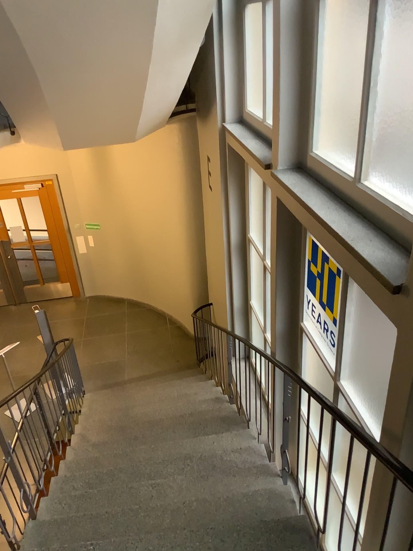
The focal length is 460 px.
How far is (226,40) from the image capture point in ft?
13.2

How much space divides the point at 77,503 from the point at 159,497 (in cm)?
54

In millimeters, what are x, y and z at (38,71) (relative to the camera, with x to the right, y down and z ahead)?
(-1087, -1292, 2971)

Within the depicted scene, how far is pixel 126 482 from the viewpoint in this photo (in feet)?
10.5

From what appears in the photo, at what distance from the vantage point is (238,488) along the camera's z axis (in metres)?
2.88

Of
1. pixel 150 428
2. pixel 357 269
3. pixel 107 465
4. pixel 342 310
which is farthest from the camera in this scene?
pixel 150 428

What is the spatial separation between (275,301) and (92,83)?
206 centimetres

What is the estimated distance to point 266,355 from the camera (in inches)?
141

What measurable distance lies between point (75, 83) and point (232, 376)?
2.93m

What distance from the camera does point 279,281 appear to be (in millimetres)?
3307

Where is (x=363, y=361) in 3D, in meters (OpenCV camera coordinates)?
(0.78, 0.45, 2.25)

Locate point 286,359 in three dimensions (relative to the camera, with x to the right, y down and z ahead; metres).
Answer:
(0.63, 0.71, 3.58)

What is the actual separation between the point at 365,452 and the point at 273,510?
1.30 meters

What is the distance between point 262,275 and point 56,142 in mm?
2538

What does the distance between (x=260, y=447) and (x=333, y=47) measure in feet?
9.00

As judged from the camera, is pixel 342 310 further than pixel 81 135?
No

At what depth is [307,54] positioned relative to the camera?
101 inches

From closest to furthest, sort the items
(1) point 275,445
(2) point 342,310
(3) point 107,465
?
(2) point 342,310 → (1) point 275,445 → (3) point 107,465

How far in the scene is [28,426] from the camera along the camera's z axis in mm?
3160

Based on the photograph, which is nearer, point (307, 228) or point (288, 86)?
point (307, 228)

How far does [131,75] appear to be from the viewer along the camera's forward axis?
3.21 metres

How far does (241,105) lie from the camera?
14.0 feet

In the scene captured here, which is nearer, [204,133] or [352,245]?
[352,245]
